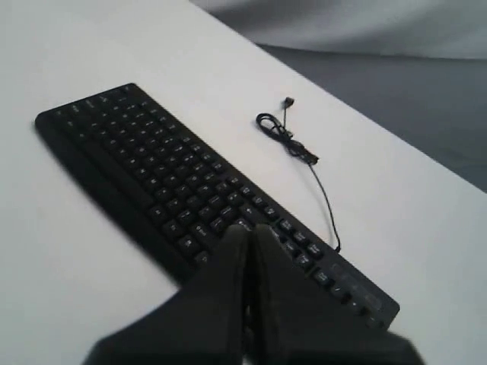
With respect to the gripper, is the keyboard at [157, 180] located on the left or on the right?
A: right
B: left
Answer:
B
